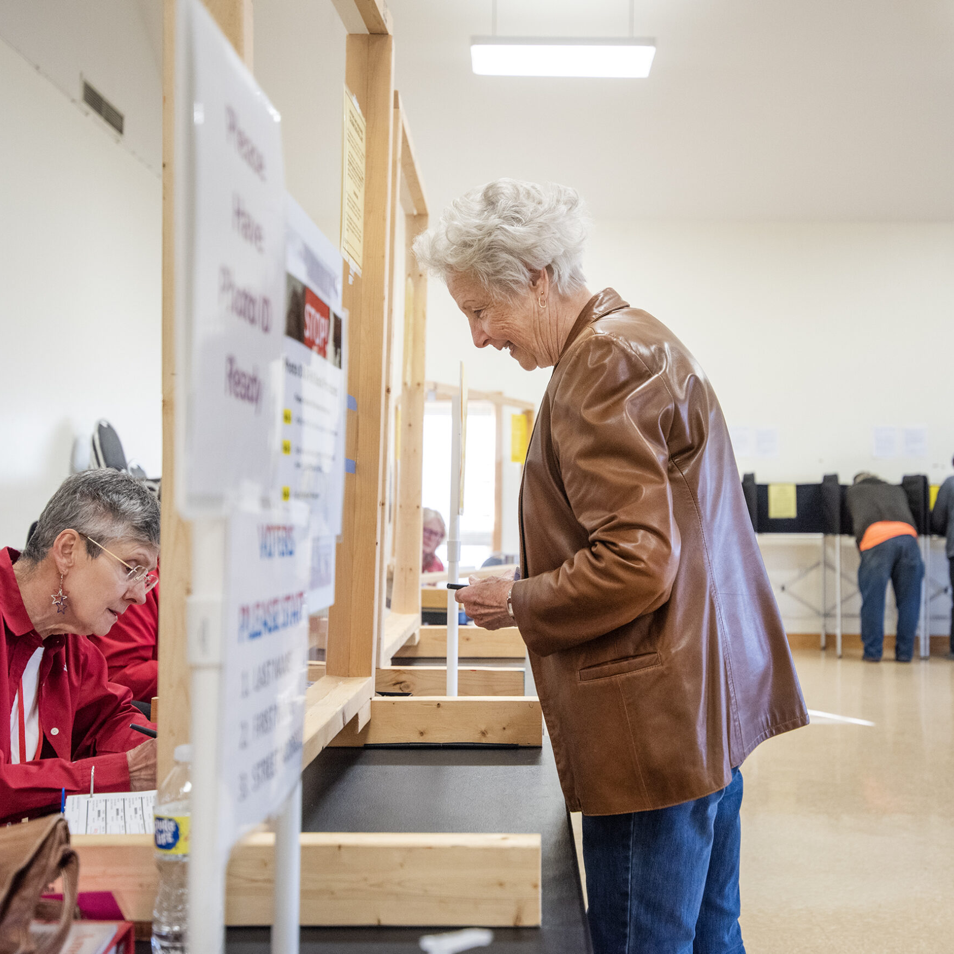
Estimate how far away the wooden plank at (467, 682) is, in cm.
222.5
